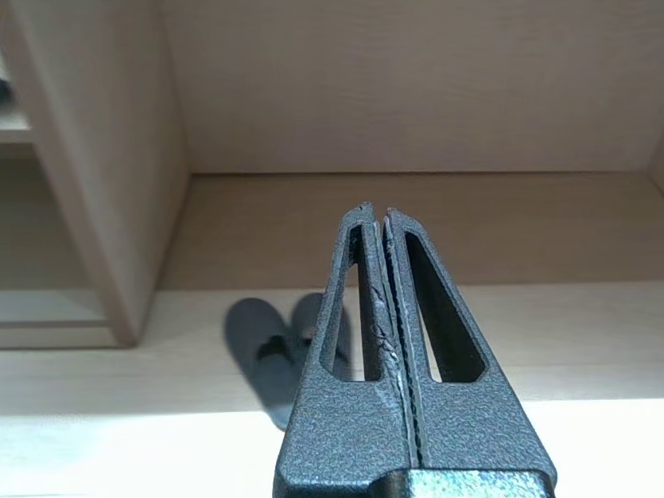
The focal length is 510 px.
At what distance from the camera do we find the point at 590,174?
1.282m

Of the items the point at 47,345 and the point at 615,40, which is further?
the point at 615,40

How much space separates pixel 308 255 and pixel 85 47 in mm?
556

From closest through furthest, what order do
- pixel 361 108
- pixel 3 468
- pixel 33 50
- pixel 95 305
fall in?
pixel 33 50
pixel 3 468
pixel 95 305
pixel 361 108

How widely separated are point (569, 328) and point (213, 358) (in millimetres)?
644

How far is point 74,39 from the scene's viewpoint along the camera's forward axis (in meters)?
0.658

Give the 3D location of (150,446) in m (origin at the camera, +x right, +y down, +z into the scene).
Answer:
(-0.272, 0.297, 0.777)

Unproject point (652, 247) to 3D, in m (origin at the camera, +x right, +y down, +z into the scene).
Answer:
(0.694, -0.003, 1.093)

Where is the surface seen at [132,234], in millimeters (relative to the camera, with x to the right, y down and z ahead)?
(-336, -25, 870)

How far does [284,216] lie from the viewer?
1163mm

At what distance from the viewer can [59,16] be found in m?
0.619

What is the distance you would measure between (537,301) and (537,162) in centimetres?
44.6

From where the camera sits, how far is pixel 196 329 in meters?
0.936

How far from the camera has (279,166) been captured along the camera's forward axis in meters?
1.267

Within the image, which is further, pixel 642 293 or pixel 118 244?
pixel 642 293

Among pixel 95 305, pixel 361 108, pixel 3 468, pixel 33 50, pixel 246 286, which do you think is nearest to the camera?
pixel 33 50

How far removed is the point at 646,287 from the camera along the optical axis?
3.309 feet

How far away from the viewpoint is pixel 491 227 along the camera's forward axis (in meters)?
1.139

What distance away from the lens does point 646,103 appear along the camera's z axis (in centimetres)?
117.4

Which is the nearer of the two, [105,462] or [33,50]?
[33,50]

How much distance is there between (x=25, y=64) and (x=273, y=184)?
0.710 meters

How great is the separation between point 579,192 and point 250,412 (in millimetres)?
922

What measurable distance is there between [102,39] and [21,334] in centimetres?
50.2
